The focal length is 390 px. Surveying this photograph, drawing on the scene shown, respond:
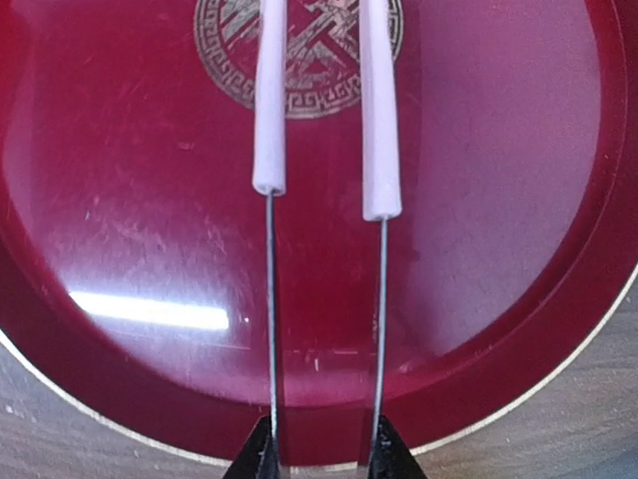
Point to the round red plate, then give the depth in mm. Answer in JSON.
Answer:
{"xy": [496, 180], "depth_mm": 126}

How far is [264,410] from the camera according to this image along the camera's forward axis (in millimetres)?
136

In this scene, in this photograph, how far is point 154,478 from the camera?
0.147 metres

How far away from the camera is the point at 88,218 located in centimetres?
12.1

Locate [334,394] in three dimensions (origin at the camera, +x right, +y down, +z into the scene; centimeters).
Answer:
(0.6, 5.7, 13.7)

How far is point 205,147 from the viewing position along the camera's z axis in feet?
0.390

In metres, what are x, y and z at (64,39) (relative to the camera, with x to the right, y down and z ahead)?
(-0.093, -0.072, 0.108)

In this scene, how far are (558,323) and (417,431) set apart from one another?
66mm

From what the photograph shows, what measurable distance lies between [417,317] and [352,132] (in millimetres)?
68

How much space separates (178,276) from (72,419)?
95 millimetres

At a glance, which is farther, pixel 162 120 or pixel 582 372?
pixel 582 372

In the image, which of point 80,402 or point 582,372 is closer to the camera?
point 80,402

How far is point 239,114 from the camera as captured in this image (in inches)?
4.63

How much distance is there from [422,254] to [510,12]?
0.097m

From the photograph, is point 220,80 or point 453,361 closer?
point 220,80

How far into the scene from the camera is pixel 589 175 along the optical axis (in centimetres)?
12.8

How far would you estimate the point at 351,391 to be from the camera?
5.39 inches

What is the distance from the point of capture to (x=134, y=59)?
11.2 centimetres
